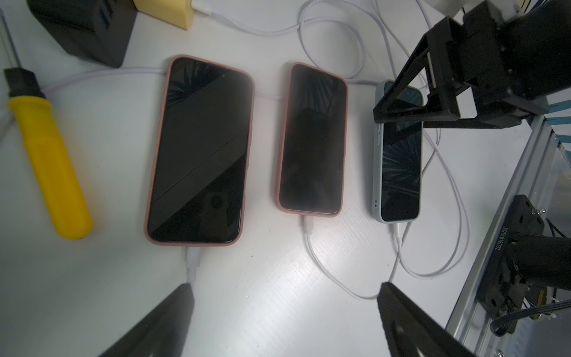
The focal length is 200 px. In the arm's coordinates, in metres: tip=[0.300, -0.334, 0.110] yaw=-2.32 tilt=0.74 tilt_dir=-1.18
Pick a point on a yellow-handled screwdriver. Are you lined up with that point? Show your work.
Yellow-handled screwdriver: at (52, 185)
Going straight down, the gripper lands at: (248, 256)
Error right in the picture ≈ -0.133 m
Error up in the picture ≈ 0.052 m
Picture right, in the arm's axes = (cos(yaw), sin(yaw)) = (cos(-2.32), sin(-2.32)) = (-0.681, -0.732)
Picture up, in the arm's axes = (-sin(yaw), cos(yaw)) = (0.732, -0.681)
Move = error right × picture right + error up × picture up = -0.133 × (-0.681, -0.732) + 0.052 × (0.732, -0.681) = (0.129, 0.062) m
Target = tip + move = (0.300, -0.334) + (0.129, 0.062) = (0.429, -0.272) m
Distance to move = √(0.129² + 0.062²) = 0.143 m
Lined up (within 0.02 m)? 0.143 ≥ 0.02, so no
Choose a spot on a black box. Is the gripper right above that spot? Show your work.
Black box: at (90, 26)
Going straight down, the gripper lands at: (248, 256)
Error right in the picture ≈ -0.114 m
Error up in the picture ≈ 0.144 m
Picture right, in the arm's axes = (cos(yaw), sin(yaw)) = (cos(-2.32), sin(-2.32)) = (-0.681, -0.732)
Picture up, in the arm's axes = (-sin(yaw), cos(yaw)) = (0.732, -0.681)
Move = error right × picture right + error up × picture up = -0.114 × (-0.681, -0.732) + 0.144 × (0.732, -0.681) = (0.183, -0.015) m
Target = tip + move = (0.300, -0.334) + (0.183, -0.015) = (0.483, -0.349) m
Distance to move = √(0.183² + (-0.015)²) = 0.184 m
Lined up (within 0.02 m)? 0.184 ≥ 0.02, so no
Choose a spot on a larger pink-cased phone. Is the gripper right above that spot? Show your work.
Larger pink-cased phone: at (181, 56)
Going straight down, the gripper lands at: (248, 256)
Error right in the picture ≈ -0.066 m
Error up in the picture ≈ 0.159 m
Picture right, in the arm's axes = (cos(yaw), sin(yaw)) = (cos(-2.32), sin(-2.32)) = (-0.681, -0.732)
Picture up, in the arm's axes = (-sin(yaw), cos(yaw)) = (0.732, -0.681)
Move = error right × picture right + error up × picture up = -0.066 × (-0.681, -0.732) + 0.159 × (0.732, -0.681) = (0.161, -0.060) m
Target = tip + move = (0.300, -0.334) + (0.161, -0.060) = (0.461, -0.394) m
Distance to move = √(0.161² + (-0.060)²) = 0.172 m
Lined up (within 0.02 m)? 0.172 ≥ 0.02, so no
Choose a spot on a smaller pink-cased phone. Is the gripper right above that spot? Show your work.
Smaller pink-cased phone: at (310, 175)
Going straight down, the gripper lands at: (248, 256)
Error right in the picture ≈ 0.058 m
Error up in the picture ≈ 0.071 m
Picture right, in the arm's axes = (cos(yaw), sin(yaw)) = (cos(-2.32), sin(-2.32)) = (-0.681, -0.732)
Picture up, in the arm's axes = (-sin(yaw), cos(yaw)) = (0.732, -0.681)
Move = error right × picture right + error up × picture up = 0.058 × (-0.681, -0.732) + 0.071 × (0.732, -0.681) = (0.012, -0.091) m
Target = tip + move = (0.300, -0.334) + (0.012, -0.091) = (0.312, -0.425) m
Distance to move = √(0.012² + (-0.091)²) = 0.092 m
Lined up (within 0.02 m)? 0.092 ≥ 0.02, so no
